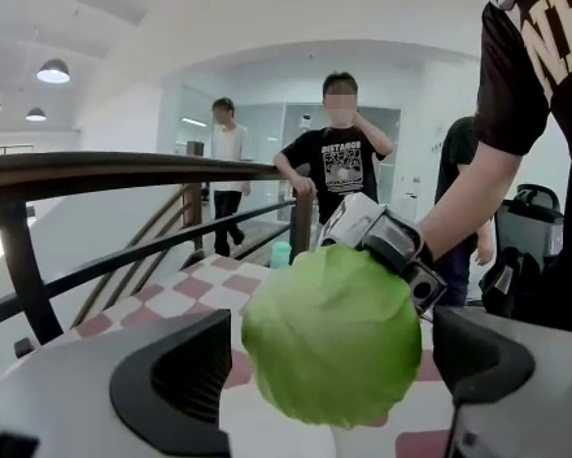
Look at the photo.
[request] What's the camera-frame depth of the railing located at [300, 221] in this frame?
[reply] Maybe 56.5 inches.
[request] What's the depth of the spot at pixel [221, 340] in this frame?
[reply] Maybe 3.7 inches.
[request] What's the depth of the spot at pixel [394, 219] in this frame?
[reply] Maybe 7.0 inches.
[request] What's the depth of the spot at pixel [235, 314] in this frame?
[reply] Maybe 14.1 inches.
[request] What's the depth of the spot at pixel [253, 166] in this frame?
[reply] Maybe 32.7 inches.
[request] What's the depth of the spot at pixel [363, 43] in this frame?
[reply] Maybe 45.8 inches.
